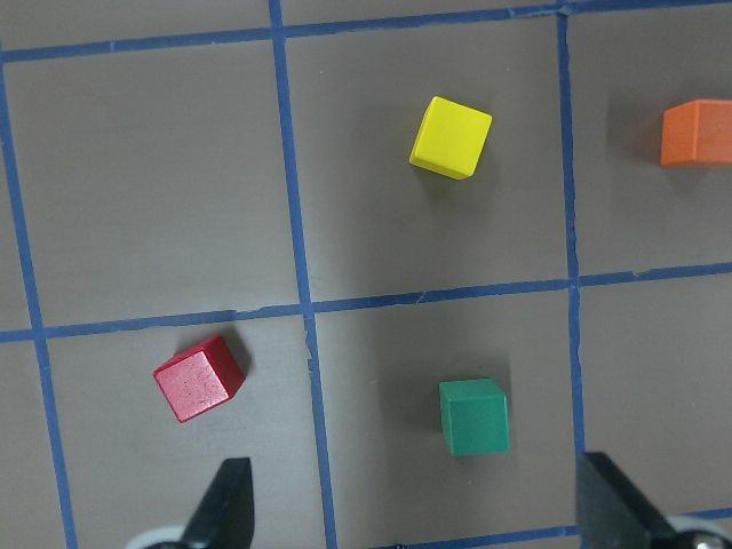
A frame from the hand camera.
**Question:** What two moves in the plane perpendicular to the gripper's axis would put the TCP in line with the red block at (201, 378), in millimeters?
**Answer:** 148 mm to the left, 53 mm down

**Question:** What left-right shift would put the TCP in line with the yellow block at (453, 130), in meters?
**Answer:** 0.053 m to the right

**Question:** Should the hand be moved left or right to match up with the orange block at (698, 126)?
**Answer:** Right

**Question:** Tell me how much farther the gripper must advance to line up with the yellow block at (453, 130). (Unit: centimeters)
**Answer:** Approximately 26.6 cm

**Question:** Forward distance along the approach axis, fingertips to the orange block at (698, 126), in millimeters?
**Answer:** Approximately 275 mm

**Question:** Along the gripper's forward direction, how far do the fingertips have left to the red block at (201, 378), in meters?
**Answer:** Approximately 0.264 m

